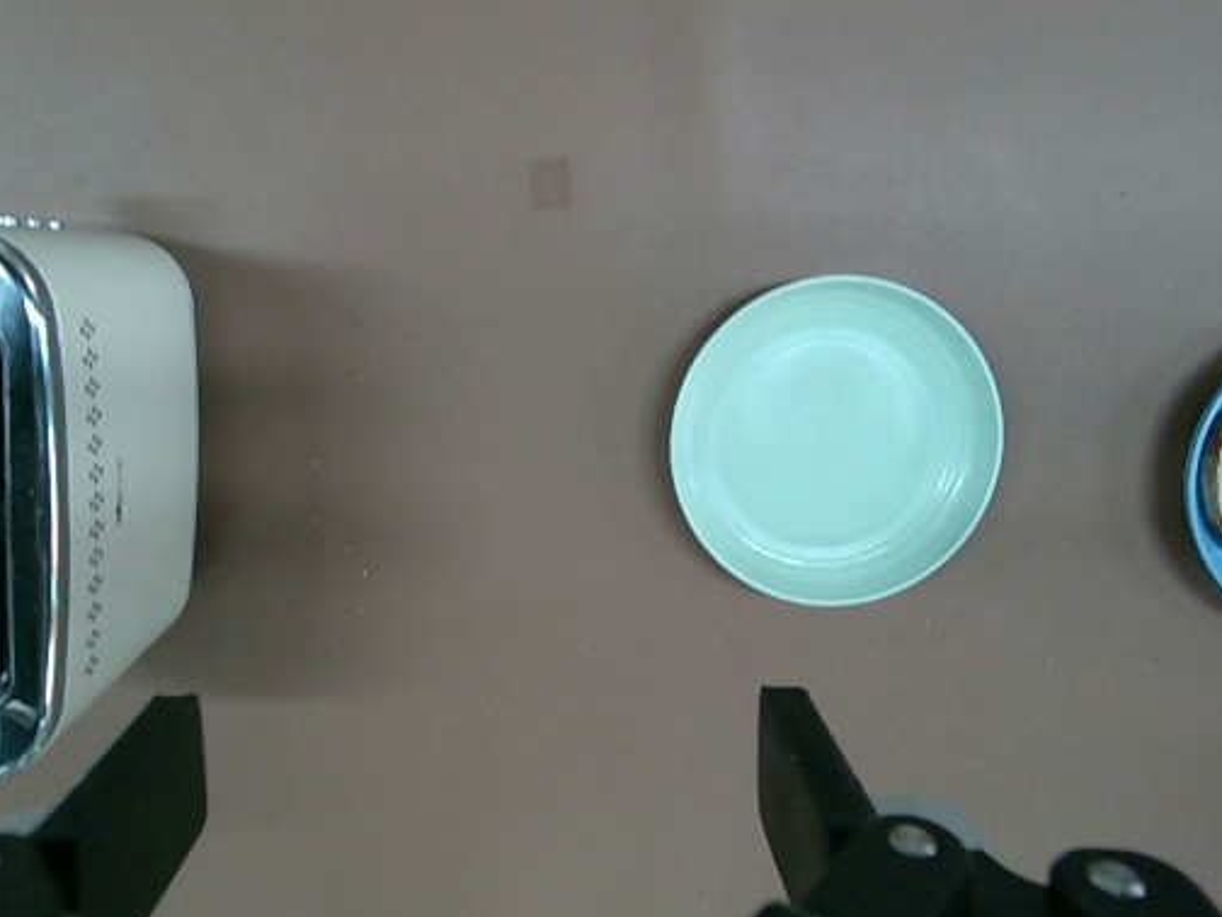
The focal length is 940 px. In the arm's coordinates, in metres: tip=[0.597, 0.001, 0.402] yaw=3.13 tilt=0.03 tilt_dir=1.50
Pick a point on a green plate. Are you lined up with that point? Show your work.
Green plate: at (837, 413)
Spot straight below the gripper: (530, 383)
Offset right in the picture ≈ 0.185 m
Offset up in the picture ≈ -0.023 m
Picture right, in the arm's axes = (cos(yaw), sin(yaw)) = (cos(3.13), sin(3.13)) = (-1.000, 0.012)
Picture up, in the arm's axes = (-sin(yaw), cos(yaw)) = (-0.012, -1.000)
Move = offset right * picture right + offset up * picture up = 0.185 * (-1.000, 0.012) + (-0.023) * (-0.012, -1.000) = (-0.185, 0.025) m
Target = tip + move = (0.597, 0.001) + (-0.185, 0.025) = (0.412, 0.026) m
Length of the move = sqrt((-0.185)^2 + 0.025^2) = 0.187 m
Lined up (within 0.02 m)? 0.187 >= 0.02, so no
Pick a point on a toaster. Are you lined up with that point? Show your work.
Toaster: at (8, 357)
Spot straight below the gripper: (530, 383)
Offset right in the picture ≈ -0.211 m
Offset up in the picture ≈ 0.042 m
Picture right, in the arm's axes = (cos(yaw), sin(yaw)) = (cos(3.13), sin(3.13)) = (-1.000, 0.012)
Picture up, in the arm's axes = (-sin(yaw), cos(yaw)) = (-0.012, -1.000)
Move = offset right * picture right + offset up * picture up = -0.211 * (-1.000, 0.012) + 0.042 * (-0.012, -1.000) = (0.210, -0.045) m
Target = tip + move = (0.597, 0.001) + (0.210, -0.045) = (0.807, -0.044) m
Length of the move = sqrt(0.210^2 + (-0.045)^2) = 0.215 m
Lined up (within 0.02 m)? 0.215 >= 0.02, so no
